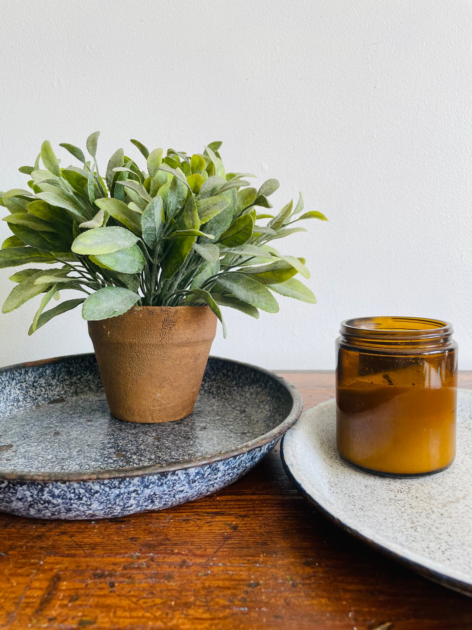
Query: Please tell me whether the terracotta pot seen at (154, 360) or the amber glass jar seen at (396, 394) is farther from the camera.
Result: The terracotta pot is further.
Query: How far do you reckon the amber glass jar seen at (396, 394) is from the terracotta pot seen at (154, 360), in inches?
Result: Straight line: 6.4 in.
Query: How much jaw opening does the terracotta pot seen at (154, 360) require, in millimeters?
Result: About 87 mm across.
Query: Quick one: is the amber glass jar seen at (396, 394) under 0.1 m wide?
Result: yes
